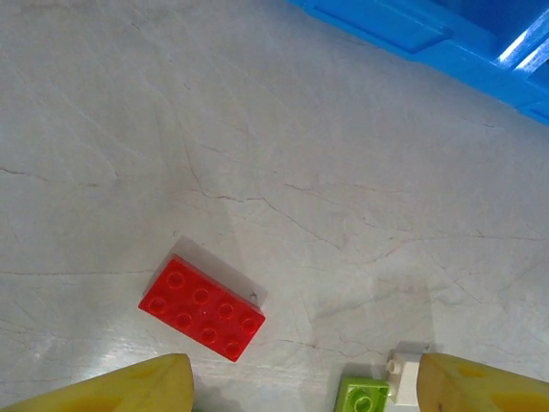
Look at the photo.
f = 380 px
Input: State whether the gripper appears to the left or right of the small cream brick located at 408,370 in the photo.
Output: Left.
Input: Within the camera frame, is the wide red brick located at 202,307 situated up or down from the small cream brick located at 408,370?
Output: Up.
Input: The wide red brick located at 202,307 is fixed in place; which horizontal direction should the small cream brick located at 408,370 be shifted to reach it?
Output: Left.
